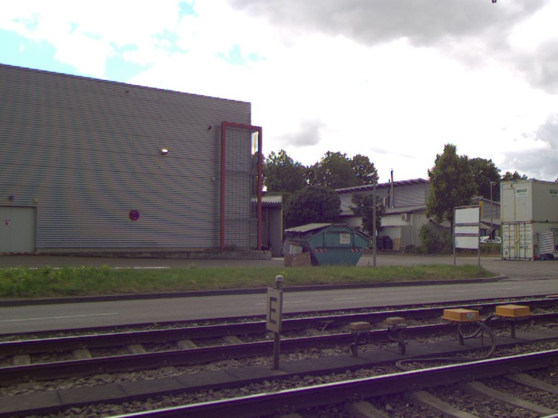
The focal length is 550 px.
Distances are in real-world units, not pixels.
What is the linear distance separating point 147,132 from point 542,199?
88.0 ft

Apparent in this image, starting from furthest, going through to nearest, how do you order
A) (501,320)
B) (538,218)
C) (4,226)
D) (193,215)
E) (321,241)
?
1. (538,218)
2. (193,215)
3. (4,226)
4. (321,241)
5. (501,320)

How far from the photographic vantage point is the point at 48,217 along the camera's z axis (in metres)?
29.4

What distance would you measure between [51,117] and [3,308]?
19414 mm

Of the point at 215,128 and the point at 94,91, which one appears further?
the point at 215,128

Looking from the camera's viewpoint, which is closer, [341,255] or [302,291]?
[302,291]

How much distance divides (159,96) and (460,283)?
21.8 m

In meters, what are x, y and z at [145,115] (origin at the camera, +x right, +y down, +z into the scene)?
(-7.49, -5.08, 32.16)

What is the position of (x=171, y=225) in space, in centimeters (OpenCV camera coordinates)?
(-616, 96, 3272)

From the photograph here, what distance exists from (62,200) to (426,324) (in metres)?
25.8

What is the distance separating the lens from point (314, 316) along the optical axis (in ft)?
28.2

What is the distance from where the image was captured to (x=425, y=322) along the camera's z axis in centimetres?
913

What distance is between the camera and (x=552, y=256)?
32465 millimetres

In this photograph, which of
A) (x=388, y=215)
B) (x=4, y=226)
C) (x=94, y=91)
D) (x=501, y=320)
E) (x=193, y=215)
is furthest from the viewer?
(x=388, y=215)

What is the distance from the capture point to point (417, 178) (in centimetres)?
6402

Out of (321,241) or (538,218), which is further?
(538,218)

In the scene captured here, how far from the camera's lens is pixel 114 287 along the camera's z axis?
15.0 m

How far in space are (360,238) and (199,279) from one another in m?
12.2

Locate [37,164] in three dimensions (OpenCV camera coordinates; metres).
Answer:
(-12.22, -2.18, 29.30)

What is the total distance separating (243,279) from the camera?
16685 mm

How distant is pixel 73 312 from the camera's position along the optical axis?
36.2 feet

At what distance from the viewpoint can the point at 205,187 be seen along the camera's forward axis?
111ft

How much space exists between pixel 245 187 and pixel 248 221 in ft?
6.76
